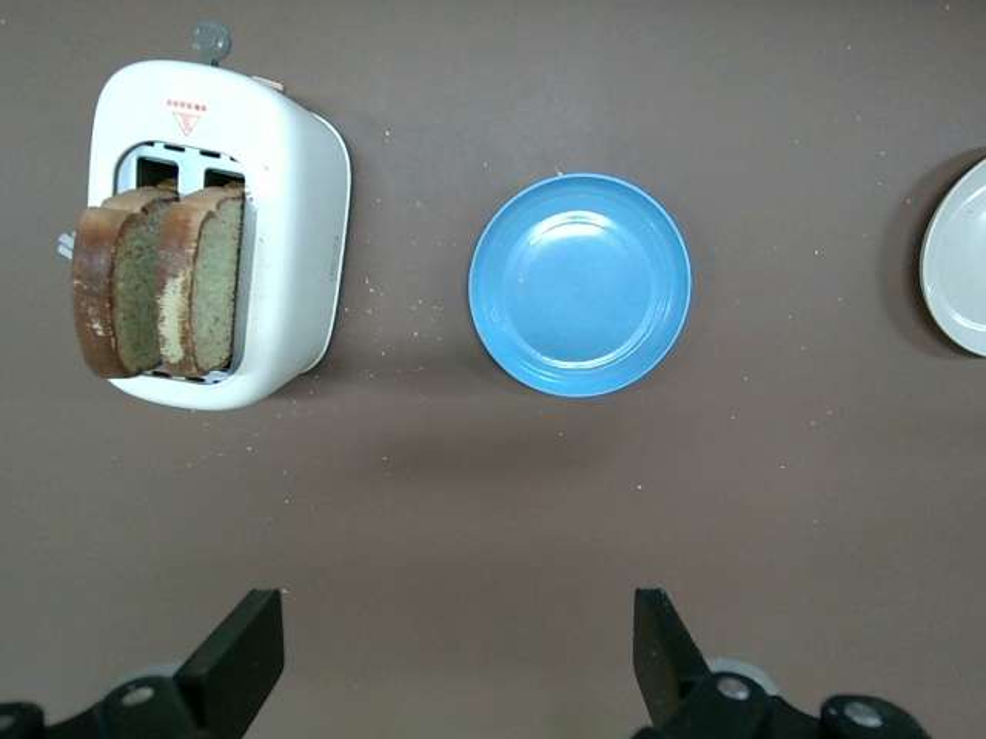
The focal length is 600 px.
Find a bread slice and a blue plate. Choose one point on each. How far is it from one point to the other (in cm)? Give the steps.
Bread slice: pixel (114, 253), depth ≈ 31.1 cm
Blue plate: pixel (580, 276), depth ≈ 54.8 cm
Offset across the image ≈ 27.8 cm
Depth offset = 54.8 − 31.1 = 23.7 cm
Straight-line distance = √(offset across the image² + depth offset²) = √(27.8² + 23.7²) = 36.5 cm
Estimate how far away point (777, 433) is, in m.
0.595
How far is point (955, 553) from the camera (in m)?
0.632
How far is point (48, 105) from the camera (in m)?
0.506
